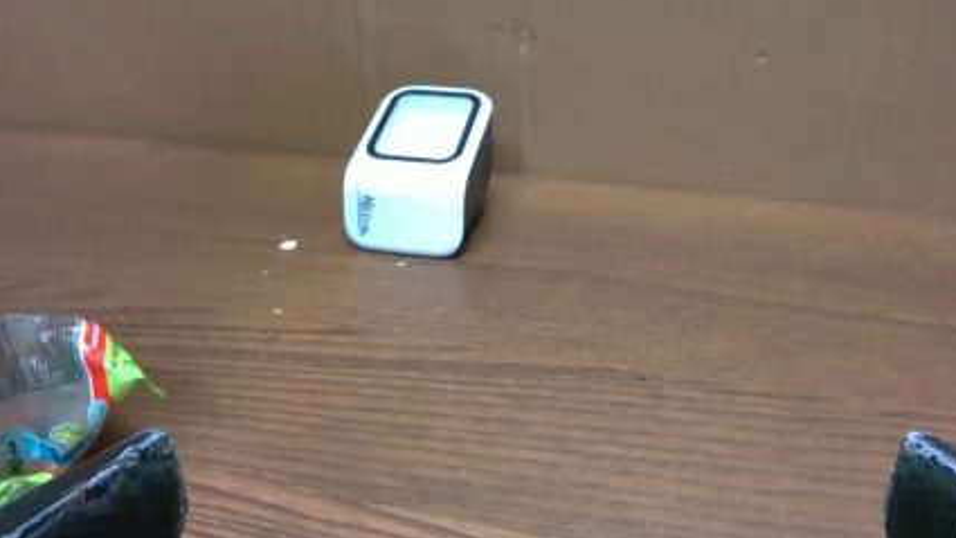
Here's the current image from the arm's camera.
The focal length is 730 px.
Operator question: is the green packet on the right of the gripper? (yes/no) no
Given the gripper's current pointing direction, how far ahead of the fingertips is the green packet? approximately 168 millimetres
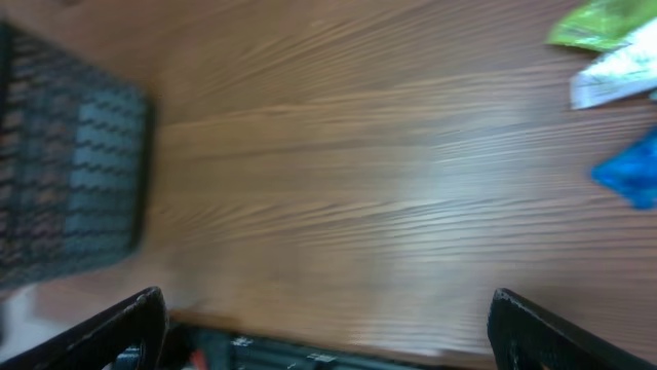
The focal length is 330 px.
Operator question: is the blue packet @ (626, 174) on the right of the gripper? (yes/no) yes
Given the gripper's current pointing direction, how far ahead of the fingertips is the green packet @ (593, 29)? approximately 329 millimetres
